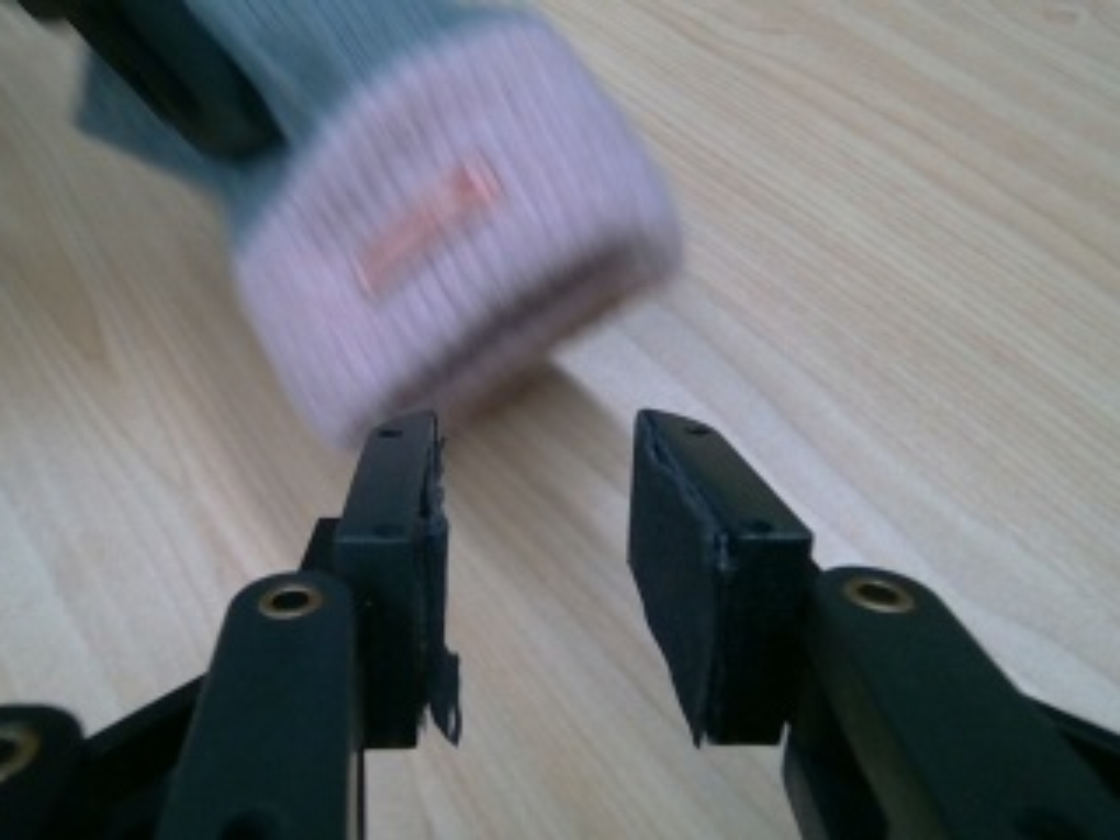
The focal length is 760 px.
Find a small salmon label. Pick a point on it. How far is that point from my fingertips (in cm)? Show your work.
Where the fingertips would meet: at (530, 478), depth ≈ 11.2 cm
Small salmon label: at (463, 194), depth ≈ 13.5 cm
Forward = object depth - fingertip depth = 13.5 - 11.2 = 2.3 cm
Right of the fingertips ≈ -1.0 cm
Down from the fingertips ≈ -4.9 cm
Total distance = √(forward² + right² + down²) = √(2.3² + (-1.0)² + (-4.9)²) = 5.5 cm
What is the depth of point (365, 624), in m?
0.073
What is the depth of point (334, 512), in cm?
18.7
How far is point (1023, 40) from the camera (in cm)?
23.8
